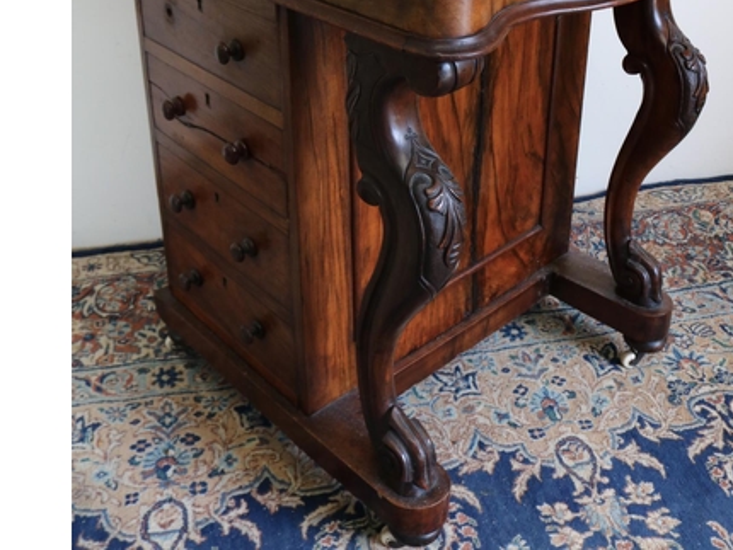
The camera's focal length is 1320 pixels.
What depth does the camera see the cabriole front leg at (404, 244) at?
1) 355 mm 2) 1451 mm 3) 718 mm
2

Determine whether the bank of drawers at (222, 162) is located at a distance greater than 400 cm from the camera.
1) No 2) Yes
1

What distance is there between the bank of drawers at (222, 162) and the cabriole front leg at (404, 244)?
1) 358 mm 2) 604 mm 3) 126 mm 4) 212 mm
1

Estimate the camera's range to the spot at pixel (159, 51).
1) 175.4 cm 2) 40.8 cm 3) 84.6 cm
1

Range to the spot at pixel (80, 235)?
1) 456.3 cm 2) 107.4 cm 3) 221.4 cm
3

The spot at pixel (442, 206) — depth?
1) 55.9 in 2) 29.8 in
1

